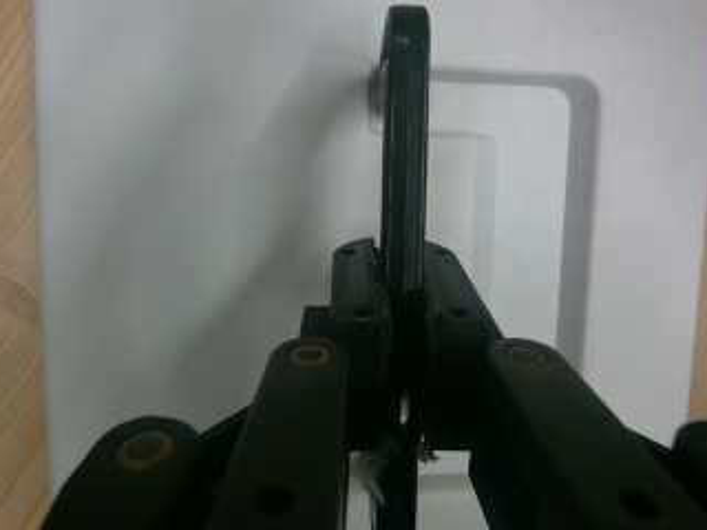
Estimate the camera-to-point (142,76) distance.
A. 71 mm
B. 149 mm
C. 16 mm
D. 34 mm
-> B.
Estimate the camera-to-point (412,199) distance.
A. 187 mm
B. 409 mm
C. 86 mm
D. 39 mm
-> C.
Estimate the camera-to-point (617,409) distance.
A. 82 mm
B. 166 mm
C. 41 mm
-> B.
